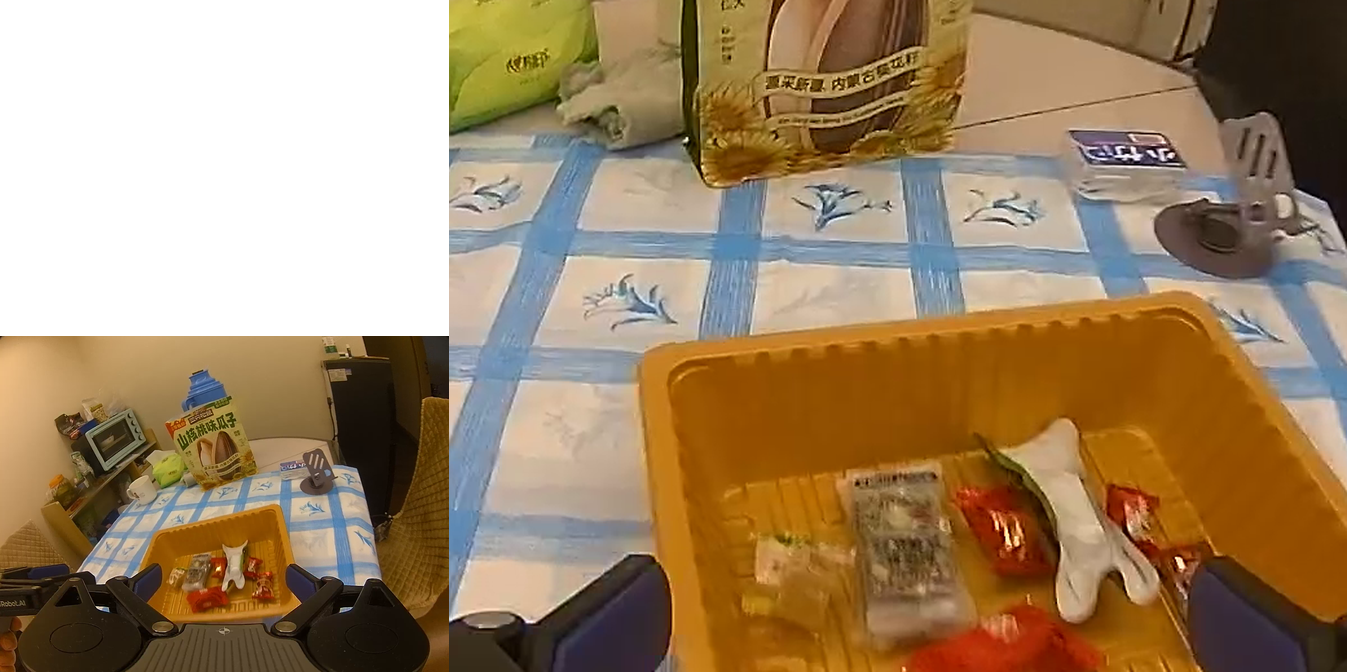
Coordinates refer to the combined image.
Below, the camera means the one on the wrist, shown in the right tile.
From where the picture was taken, the white-and-green packet seen at (1085, 521) is about 404 mm away.
The grey packet seen at (905, 553) and the white-and-green packet seen at (1085, 521) are 80 mm apart.
In reality, the grey packet seen at (905, 553) is 40 mm wide.
The depth at the grey packet seen at (905, 553) is 386 mm.
